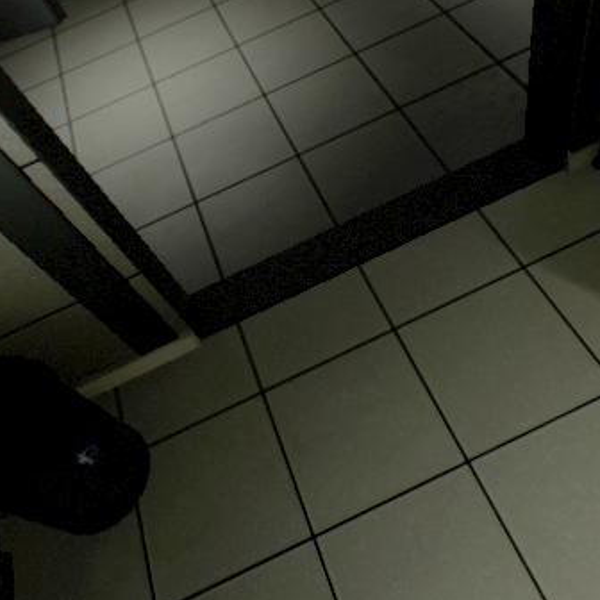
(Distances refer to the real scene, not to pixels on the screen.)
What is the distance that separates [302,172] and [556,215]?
1055 millimetres

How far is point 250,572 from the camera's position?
1692mm

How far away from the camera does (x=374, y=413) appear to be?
1.83 meters

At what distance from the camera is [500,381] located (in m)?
1.77

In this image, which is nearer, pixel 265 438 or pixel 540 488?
pixel 540 488

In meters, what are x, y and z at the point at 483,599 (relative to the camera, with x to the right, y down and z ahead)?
(0.48, 0.78, 1.49)

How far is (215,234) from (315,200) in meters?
0.45

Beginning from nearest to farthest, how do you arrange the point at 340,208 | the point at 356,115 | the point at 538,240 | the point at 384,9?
the point at 538,240, the point at 340,208, the point at 356,115, the point at 384,9

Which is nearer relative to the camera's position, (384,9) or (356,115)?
(356,115)

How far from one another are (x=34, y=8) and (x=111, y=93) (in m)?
1.01

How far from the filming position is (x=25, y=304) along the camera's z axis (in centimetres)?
172

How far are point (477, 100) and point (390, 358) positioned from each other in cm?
127

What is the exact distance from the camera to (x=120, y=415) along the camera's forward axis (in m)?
2.09

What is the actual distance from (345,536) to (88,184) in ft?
4.08

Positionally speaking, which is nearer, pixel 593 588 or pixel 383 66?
pixel 593 588

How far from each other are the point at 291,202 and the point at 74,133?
4.71ft

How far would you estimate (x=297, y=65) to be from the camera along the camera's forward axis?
288cm

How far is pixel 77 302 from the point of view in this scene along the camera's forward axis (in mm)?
1789

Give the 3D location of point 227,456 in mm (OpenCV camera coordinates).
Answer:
(-229, 504, 1895)

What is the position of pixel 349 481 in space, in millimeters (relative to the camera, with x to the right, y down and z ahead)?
(154, 545, 1746)

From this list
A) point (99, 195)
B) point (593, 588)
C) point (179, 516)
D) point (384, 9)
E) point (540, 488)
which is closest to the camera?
point (593, 588)

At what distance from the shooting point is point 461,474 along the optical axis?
1.66 m

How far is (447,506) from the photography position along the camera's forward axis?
1.63 meters
